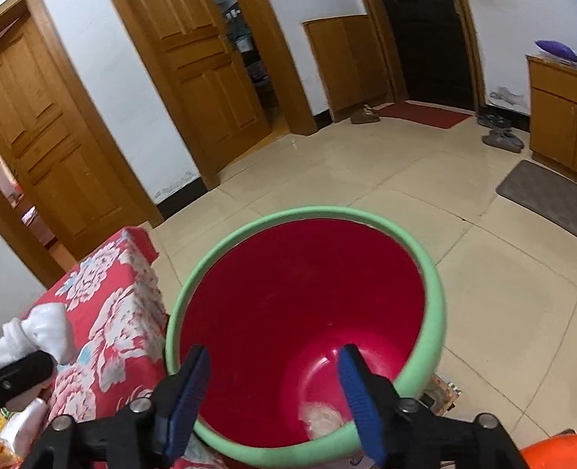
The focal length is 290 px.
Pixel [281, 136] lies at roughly 2.367 metres from the camera.
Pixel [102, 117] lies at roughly 1.340 metres from the camera.
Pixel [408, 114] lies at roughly 2.035 metres from the camera.
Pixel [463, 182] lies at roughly 1.151 metres from the camera.
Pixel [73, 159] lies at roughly 1.530 metres from the camera.
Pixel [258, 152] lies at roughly 2.210 metres from the camera.
